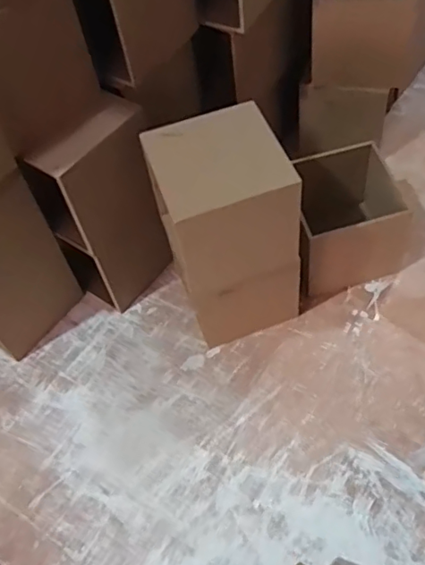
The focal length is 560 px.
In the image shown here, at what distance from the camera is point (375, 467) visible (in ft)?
1.729

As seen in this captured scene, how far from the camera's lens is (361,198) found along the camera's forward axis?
65.3 cm

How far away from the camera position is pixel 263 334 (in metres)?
0.620

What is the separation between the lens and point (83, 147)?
0.501 meters

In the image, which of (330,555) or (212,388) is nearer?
(330,555)

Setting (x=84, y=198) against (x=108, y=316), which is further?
(x=108, y=316)

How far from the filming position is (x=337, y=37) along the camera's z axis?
24.36 inches

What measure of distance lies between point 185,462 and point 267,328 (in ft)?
0.561

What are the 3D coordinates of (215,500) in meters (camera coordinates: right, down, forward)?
(0.003, 0.207, 0.526)

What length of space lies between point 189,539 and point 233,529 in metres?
0.041

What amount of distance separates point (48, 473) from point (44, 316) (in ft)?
0.571

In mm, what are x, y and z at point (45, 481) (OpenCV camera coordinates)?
(-166, 198, 558)

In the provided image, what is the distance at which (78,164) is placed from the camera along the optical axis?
0.496 meters

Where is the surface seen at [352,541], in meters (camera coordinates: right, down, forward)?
(0.125, 0.232, 0.491)

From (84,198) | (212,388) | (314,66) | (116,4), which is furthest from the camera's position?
(314,66)

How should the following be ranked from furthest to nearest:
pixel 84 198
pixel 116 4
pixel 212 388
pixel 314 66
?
1. pixel 314 66
2. pixel 212 388
3. pixel 84 198
4. pixel 116 4

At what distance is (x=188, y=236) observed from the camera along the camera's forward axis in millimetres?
466

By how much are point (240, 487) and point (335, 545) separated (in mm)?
101

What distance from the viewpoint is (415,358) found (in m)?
0.590

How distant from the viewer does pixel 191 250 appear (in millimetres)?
483

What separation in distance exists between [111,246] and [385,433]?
340 mm

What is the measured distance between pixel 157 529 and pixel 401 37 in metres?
0.573
